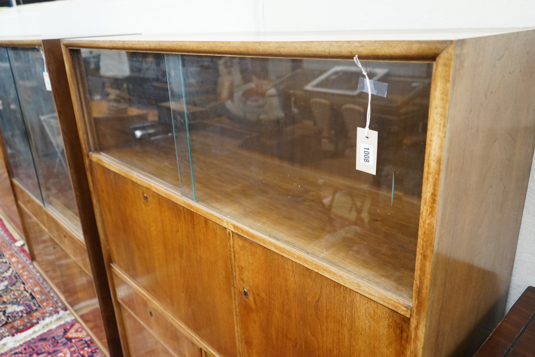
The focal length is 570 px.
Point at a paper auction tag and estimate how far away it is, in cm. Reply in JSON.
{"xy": [366, 151], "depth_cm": 96.5}
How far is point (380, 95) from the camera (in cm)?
96.8
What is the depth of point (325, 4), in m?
1.338
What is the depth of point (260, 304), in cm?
120.9
